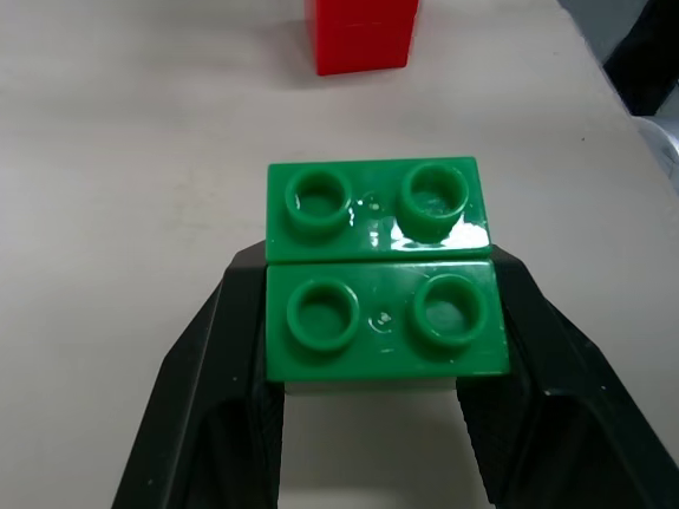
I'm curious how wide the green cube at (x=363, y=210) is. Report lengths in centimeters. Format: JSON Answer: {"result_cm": 1.6}
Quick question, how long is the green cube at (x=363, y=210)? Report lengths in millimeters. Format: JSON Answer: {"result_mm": 35}
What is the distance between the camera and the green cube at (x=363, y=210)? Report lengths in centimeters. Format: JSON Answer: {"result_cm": 7.5}
